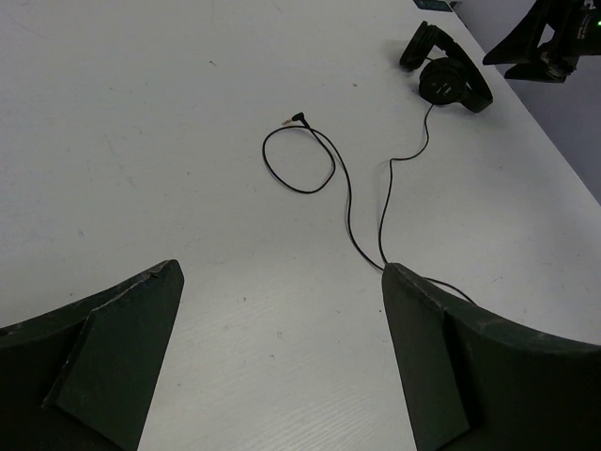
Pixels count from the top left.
more remote of the spot at pixel (x=18, y=240) and the spot at pixel (x=351, y=307) ... spot at pixel (x=351, y=307)
nearest pick (the spot at pixel (x=257, y=133), the spot at pixel (x=157, y=204)) ... spot at pixel (x=157, y=204)
Euclidean the spot at pixel (x=363, y=336)–the spot at pixel (x=257, y=133) (cm) ... 25
d(the spot at pixel (x=351, y=307), the spot at pixel (x=563, y=203)) (cm) ... 47
